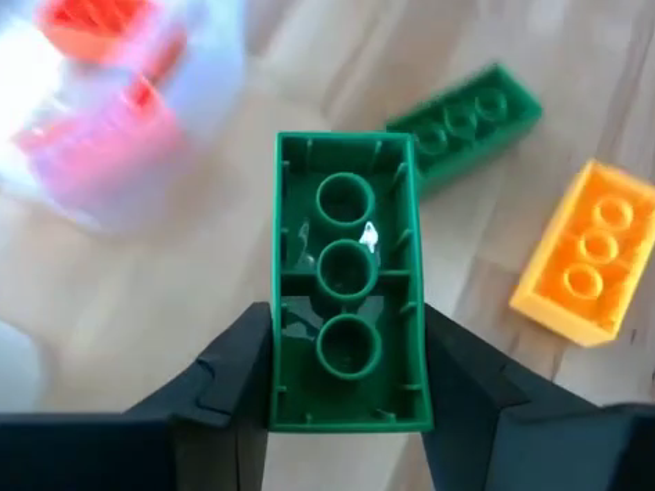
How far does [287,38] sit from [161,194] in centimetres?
11.1

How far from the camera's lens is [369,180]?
108 mm

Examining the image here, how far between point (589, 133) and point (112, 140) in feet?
0.682

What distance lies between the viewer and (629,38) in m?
0.237

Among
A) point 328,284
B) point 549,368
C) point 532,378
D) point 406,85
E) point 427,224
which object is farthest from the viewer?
point 406,85

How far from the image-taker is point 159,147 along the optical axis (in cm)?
18.6

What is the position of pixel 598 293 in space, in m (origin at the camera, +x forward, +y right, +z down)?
(0.165, 0.097, 0.017)

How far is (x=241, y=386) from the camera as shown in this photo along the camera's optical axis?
0.066m

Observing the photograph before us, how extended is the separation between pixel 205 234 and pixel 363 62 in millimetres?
122

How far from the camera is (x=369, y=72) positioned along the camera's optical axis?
9.16 inches

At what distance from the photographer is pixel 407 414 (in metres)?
0.093

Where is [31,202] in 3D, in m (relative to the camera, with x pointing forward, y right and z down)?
(0.209, -0.144, -0.021)

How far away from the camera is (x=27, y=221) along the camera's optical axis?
205 millimetres

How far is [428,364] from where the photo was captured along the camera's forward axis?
8.5cm

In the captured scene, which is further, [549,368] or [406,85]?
[406,85]

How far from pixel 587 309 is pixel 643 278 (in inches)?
1.74

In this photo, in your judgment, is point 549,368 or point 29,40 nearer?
point 549,368
